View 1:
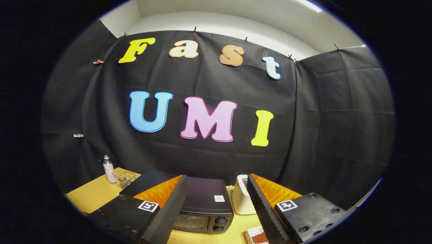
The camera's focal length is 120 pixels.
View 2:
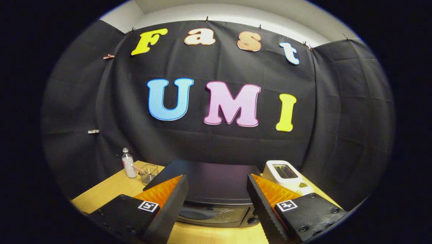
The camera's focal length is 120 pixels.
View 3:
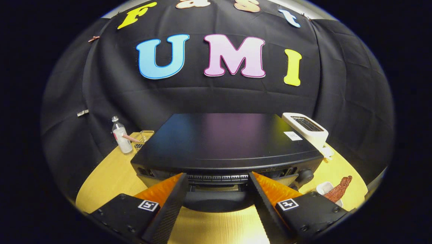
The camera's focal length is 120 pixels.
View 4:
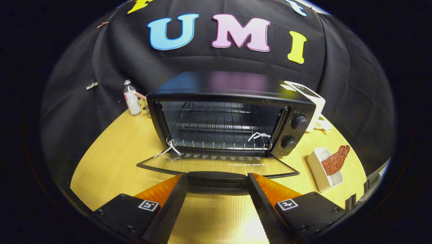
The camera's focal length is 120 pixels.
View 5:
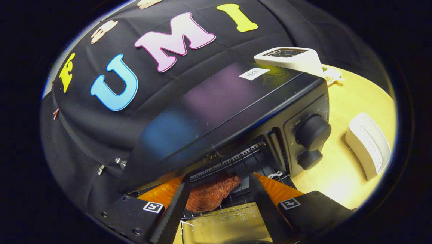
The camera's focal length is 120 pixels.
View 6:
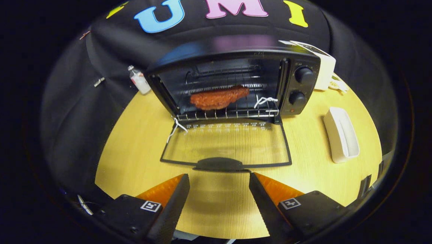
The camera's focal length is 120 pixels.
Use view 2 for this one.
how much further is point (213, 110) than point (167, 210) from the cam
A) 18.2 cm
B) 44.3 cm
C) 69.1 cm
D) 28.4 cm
C
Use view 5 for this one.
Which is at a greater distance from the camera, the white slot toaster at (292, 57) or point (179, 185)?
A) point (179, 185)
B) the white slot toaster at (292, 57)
B
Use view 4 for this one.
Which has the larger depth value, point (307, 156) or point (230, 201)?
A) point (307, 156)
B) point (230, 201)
A
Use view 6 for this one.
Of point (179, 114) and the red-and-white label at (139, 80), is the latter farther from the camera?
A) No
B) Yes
B
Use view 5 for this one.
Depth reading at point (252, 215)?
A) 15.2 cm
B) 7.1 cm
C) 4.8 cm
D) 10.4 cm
A
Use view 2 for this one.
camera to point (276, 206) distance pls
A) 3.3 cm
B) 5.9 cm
B
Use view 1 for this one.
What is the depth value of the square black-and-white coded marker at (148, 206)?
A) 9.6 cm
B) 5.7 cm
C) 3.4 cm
B
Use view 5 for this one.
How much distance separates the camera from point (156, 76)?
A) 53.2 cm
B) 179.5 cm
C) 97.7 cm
A
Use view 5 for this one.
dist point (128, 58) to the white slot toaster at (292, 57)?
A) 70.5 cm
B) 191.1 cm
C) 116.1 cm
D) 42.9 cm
A
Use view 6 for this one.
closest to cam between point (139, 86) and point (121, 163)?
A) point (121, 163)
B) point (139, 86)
A
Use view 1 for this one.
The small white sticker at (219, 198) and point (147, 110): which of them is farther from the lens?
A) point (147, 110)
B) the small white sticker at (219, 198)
A
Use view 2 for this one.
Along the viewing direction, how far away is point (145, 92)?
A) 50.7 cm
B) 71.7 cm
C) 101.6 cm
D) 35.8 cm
B
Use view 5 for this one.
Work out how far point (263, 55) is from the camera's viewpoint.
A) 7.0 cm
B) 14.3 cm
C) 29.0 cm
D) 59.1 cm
C
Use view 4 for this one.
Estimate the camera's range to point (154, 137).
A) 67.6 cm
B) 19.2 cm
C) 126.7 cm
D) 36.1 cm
D
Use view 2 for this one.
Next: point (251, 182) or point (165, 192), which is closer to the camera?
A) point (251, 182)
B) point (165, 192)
B
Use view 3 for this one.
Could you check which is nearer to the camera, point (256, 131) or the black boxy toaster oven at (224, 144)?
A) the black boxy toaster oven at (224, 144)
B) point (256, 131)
A
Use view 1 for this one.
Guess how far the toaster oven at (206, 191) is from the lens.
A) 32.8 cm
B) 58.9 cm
A
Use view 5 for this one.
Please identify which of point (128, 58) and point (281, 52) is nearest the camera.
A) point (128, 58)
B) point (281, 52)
B
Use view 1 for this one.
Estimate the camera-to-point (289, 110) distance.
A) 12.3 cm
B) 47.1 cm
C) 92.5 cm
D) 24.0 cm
C
